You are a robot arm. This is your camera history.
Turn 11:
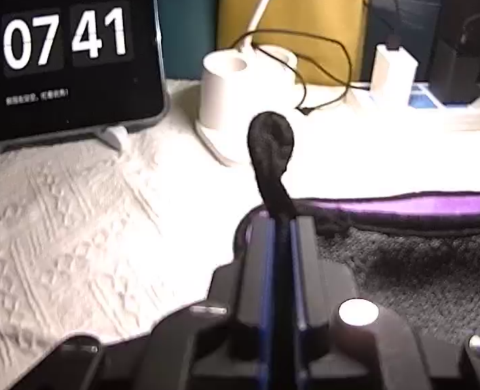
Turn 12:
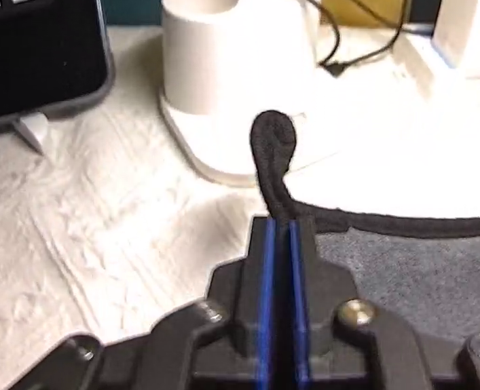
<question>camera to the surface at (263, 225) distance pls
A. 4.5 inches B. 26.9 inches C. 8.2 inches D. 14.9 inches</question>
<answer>A</answer>
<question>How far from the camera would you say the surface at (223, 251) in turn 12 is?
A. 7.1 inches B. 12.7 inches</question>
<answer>A</answer>
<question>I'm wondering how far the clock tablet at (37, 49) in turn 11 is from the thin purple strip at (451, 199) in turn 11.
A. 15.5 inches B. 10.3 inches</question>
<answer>A</answer>
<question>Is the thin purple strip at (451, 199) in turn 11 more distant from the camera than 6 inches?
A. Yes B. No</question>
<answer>A</answer>
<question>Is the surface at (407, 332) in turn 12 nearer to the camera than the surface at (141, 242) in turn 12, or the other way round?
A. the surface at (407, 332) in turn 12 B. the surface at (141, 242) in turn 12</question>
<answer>A</answer>
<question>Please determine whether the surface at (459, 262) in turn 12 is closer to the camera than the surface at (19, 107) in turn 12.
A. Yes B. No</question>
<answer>A</answer>
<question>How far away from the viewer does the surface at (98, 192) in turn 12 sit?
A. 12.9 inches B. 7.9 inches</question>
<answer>B</answer>
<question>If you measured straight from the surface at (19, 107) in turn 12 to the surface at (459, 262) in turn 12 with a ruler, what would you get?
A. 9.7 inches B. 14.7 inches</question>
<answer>A</answer>
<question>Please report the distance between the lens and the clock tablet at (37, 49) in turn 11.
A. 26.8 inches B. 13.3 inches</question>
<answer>B</answer>
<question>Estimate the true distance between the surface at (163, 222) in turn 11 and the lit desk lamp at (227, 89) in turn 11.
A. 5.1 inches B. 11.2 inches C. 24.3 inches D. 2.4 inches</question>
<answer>A</answer>
